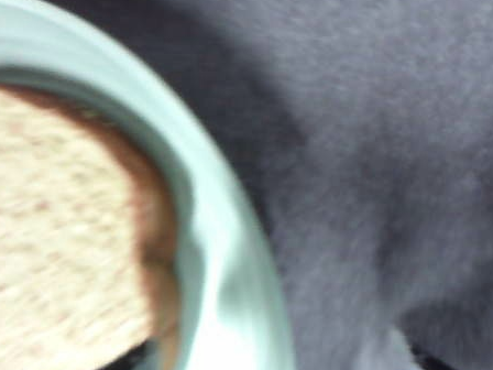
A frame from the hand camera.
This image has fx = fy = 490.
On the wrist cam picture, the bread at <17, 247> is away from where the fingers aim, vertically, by 0.8 inches up.
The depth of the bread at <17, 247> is 5.9 inches.
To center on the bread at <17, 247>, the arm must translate left.
